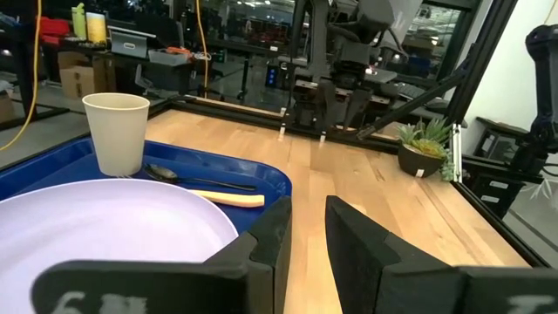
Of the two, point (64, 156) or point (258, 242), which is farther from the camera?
point (64, 156)

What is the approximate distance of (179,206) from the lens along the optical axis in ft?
1.157

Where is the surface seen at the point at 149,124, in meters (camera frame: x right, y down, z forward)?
(-0.312, -0.083, 0.665)

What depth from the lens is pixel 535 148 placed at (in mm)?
901

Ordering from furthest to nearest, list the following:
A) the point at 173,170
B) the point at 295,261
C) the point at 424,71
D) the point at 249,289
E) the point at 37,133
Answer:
1. the point at 424,71
2. the point at 37,133
3. the point at 173,170
4. the point at 295,261
5. the point at 249,289

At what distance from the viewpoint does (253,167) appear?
503 millimetres

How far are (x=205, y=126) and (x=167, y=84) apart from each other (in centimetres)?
191.8

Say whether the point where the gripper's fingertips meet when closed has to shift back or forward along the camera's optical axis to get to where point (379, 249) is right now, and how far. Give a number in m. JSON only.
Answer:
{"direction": "back", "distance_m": 0.045}

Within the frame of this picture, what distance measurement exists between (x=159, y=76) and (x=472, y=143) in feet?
11.746

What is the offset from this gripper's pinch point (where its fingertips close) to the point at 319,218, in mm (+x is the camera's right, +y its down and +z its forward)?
(50, 74, 333)

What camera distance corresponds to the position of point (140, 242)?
1.030 ft

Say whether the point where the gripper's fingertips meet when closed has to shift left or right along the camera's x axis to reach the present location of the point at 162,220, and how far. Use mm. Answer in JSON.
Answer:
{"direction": "left", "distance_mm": 155}

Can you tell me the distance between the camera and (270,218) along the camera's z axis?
0.084 meters

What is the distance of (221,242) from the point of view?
1.005 ft

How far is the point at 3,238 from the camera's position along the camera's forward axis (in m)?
0.270

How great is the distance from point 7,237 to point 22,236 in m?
0.011

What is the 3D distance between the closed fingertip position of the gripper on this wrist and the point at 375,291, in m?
0.052

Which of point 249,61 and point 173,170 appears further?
point 249,61

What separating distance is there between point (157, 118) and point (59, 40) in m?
1.916

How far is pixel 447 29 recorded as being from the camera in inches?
145.20

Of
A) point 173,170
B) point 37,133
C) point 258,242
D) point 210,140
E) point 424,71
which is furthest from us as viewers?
point 424,71

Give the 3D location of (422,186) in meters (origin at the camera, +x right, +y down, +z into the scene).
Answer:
(0.326, 0.062, 0.649)

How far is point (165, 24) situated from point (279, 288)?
257.9cm

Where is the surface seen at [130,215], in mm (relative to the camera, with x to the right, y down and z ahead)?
(-182, 68, 338)

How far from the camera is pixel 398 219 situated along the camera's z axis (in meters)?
0.488

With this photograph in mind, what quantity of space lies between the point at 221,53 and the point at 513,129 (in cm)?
345.9

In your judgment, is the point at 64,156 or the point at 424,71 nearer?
the point at 64,156
